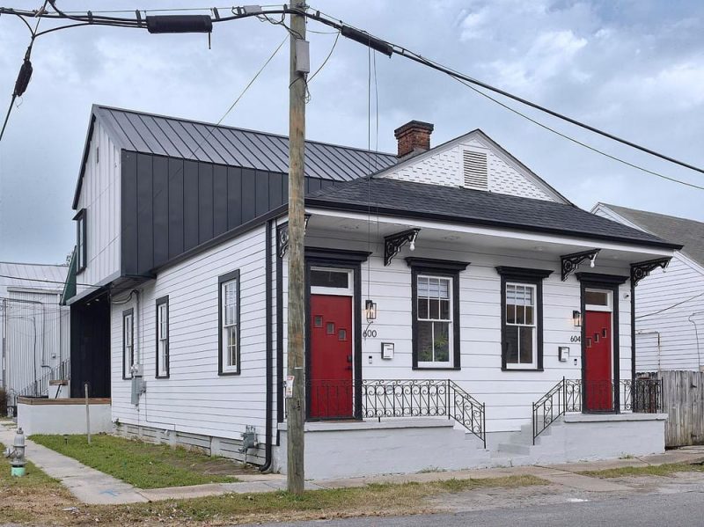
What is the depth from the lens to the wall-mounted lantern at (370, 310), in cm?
1448.4
